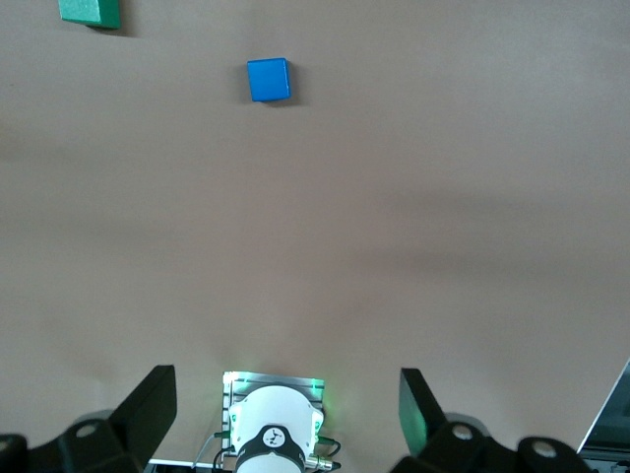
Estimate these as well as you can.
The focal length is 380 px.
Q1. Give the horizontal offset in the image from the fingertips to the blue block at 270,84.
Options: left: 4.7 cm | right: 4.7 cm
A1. left: 4.7 cm

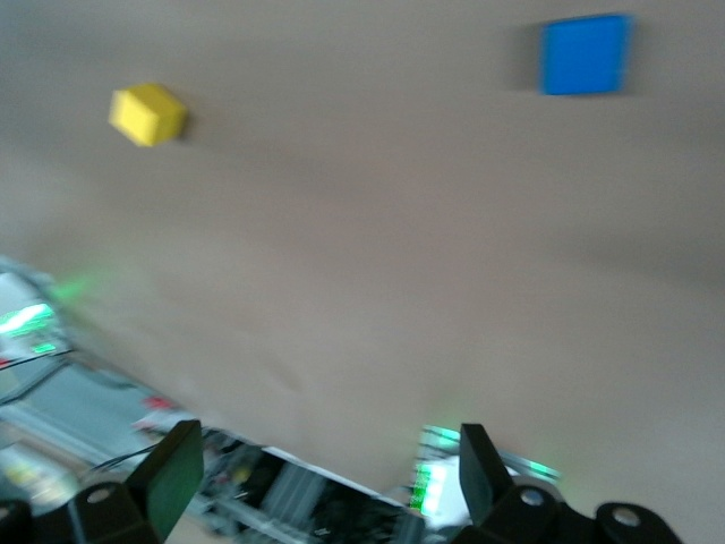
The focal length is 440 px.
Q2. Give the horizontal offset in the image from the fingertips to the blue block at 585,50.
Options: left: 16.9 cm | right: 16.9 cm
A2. right: 16.9 cm

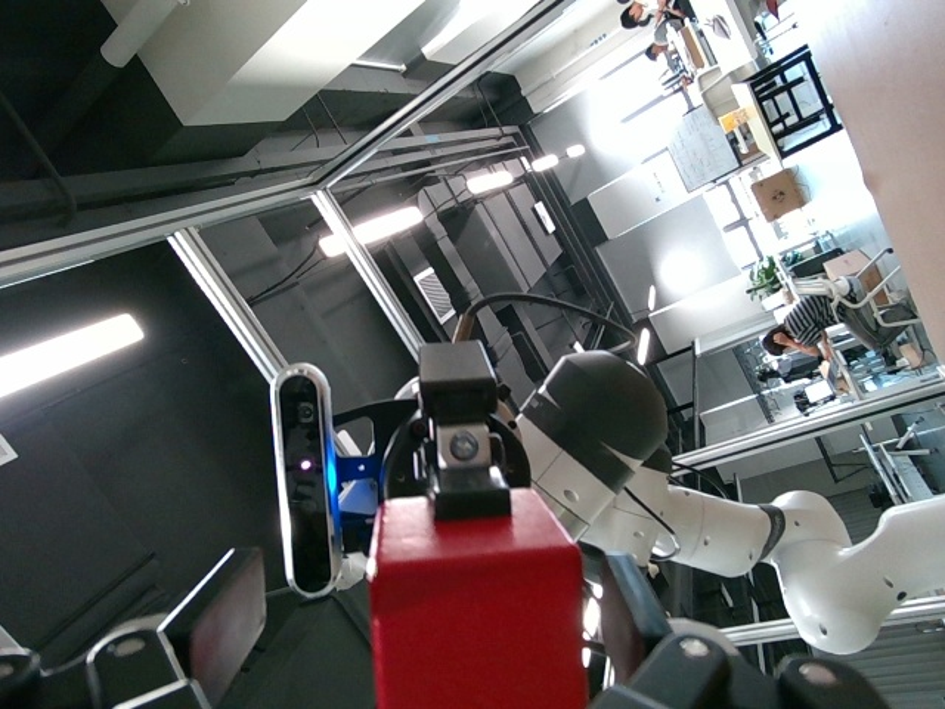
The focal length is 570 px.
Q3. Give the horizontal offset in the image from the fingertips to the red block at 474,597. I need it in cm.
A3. Right: 1.0 cm

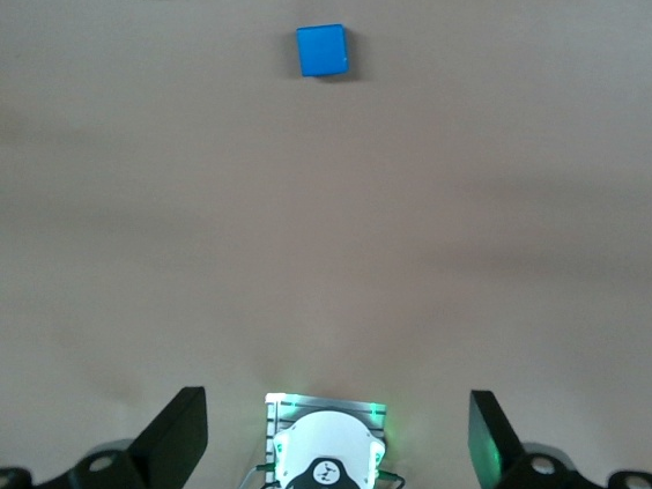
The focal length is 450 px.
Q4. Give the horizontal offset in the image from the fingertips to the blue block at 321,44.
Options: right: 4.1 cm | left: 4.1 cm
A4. left: 4.1 cm

